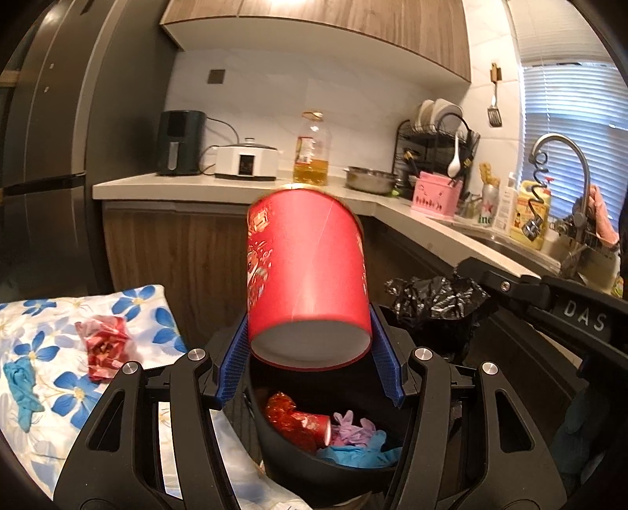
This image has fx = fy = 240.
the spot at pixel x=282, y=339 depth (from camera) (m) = 0.091
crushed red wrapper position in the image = x=291, y=420
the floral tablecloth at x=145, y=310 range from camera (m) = 0.319
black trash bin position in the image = x=275, y=451
